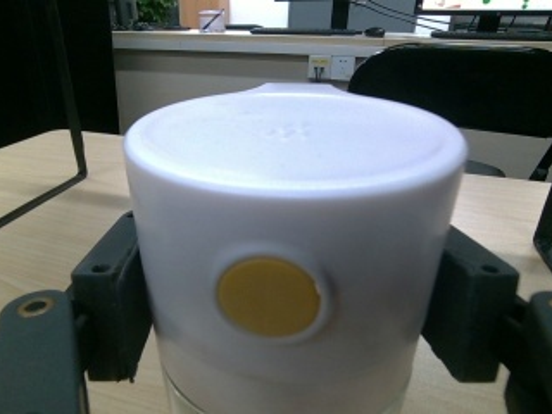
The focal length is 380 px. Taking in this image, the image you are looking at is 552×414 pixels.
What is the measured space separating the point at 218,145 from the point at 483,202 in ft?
1.342

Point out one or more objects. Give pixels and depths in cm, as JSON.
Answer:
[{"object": "white-lidded jar", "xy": [294, 233], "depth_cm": 5.3}]

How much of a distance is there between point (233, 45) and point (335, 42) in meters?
0.388

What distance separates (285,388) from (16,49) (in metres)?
1.674

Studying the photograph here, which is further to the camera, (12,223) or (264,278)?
(12,223)

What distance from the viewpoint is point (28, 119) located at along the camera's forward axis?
140.0 cm

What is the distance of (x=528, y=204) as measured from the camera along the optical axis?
1.328 feet

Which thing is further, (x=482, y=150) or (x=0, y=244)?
(x=482, y=150)

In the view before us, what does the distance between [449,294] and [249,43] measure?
1510 mm

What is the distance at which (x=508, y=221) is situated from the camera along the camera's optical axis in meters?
0.369

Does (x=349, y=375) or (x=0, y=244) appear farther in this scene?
(x=0, y=244)

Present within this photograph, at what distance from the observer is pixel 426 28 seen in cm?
163.0

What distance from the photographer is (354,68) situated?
1.397 metres

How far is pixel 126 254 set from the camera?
0.240ft

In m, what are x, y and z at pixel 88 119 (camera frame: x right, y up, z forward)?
(-0.679, 0.317, 1.302)

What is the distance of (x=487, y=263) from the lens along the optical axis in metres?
0.074

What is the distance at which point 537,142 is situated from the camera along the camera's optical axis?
1.339 metres

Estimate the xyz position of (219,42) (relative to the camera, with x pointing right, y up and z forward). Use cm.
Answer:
(-22.1, 64.7, 145.1)
